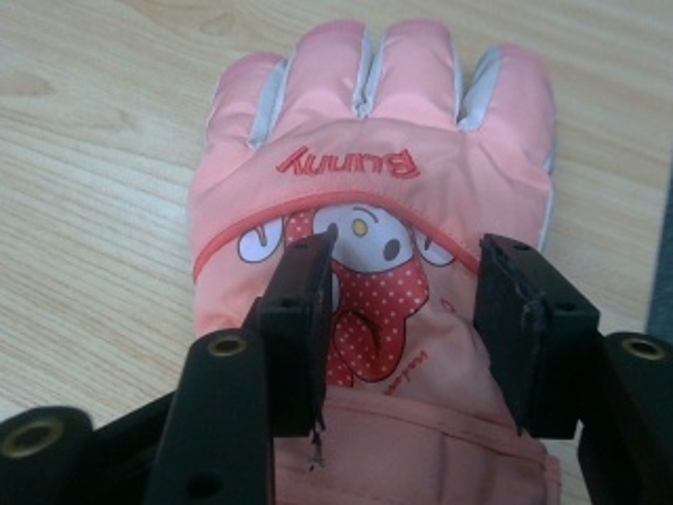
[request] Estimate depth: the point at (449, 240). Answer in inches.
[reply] 4.0 in
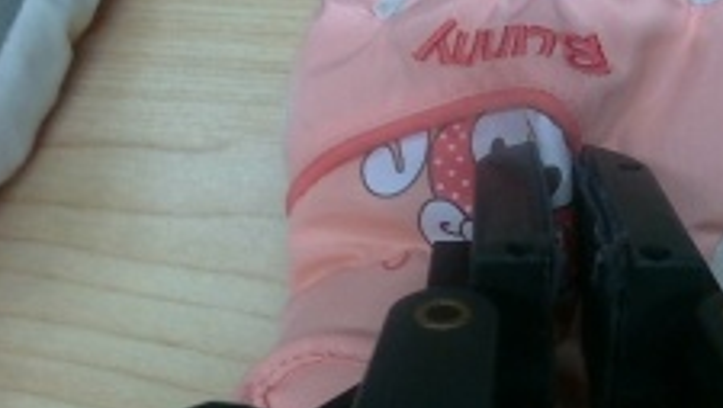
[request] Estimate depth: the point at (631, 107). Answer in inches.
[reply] 4.2 in
